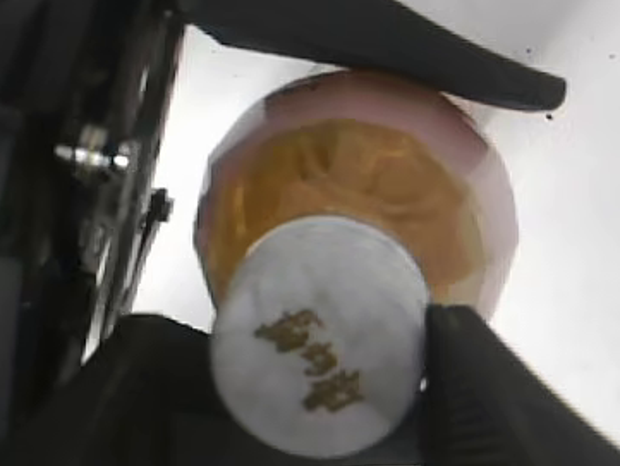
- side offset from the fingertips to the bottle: right: 0.4 inches
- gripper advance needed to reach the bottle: 1.1 inches
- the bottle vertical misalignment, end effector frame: up: 0.5 inches
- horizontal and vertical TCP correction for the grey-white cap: right: 0.1 inches, up: 0.6 inches
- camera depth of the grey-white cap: 4.2 inches
